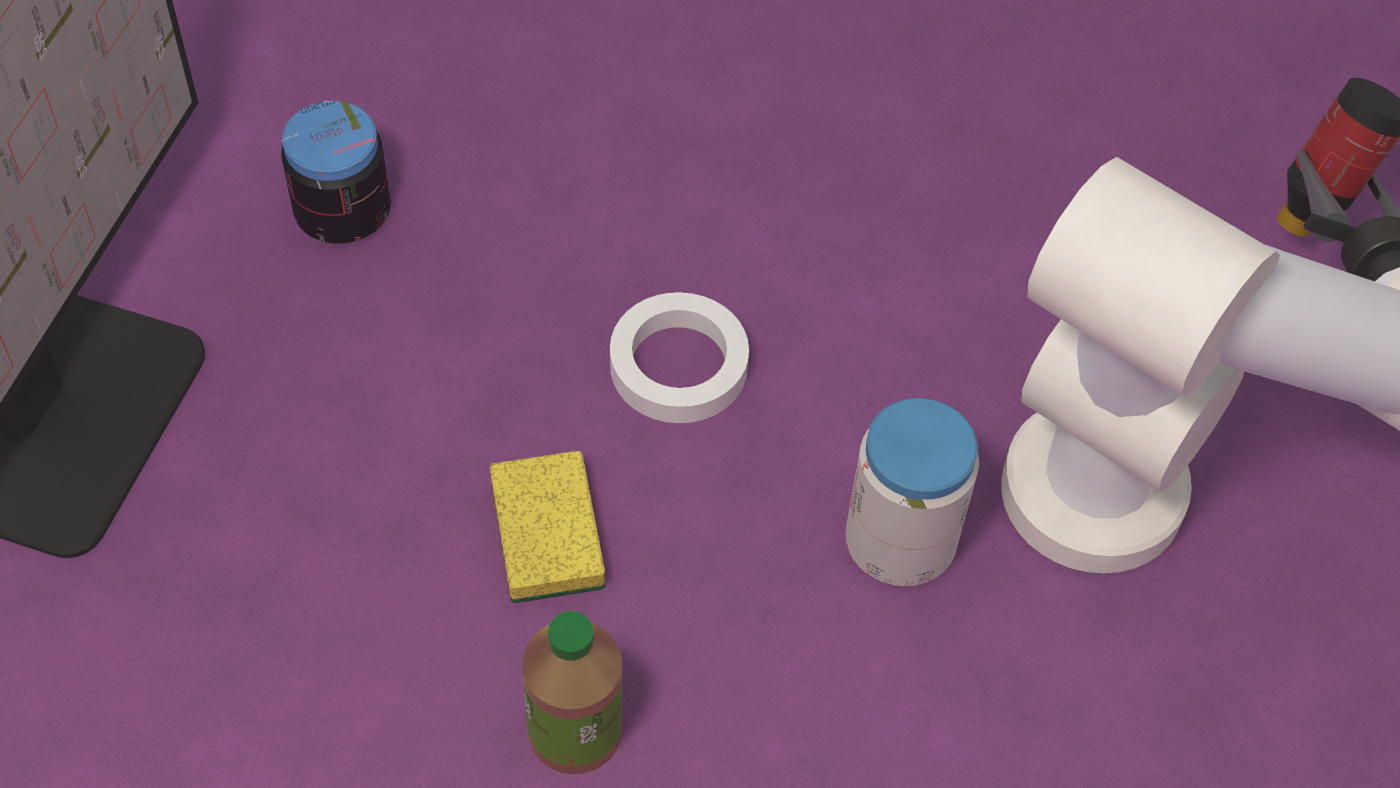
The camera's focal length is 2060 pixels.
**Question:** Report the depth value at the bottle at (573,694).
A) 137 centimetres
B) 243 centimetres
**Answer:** A)

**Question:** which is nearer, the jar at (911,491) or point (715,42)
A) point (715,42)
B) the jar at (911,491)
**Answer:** B)

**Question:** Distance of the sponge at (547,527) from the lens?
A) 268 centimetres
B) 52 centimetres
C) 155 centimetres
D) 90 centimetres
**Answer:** C)

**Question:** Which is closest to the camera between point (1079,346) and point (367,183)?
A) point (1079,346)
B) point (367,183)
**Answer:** A)

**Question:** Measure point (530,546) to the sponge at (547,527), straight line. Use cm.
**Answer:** 2 centimetres

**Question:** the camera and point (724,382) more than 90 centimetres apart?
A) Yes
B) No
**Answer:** A)

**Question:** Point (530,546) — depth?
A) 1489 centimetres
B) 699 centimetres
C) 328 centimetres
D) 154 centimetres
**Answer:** D)

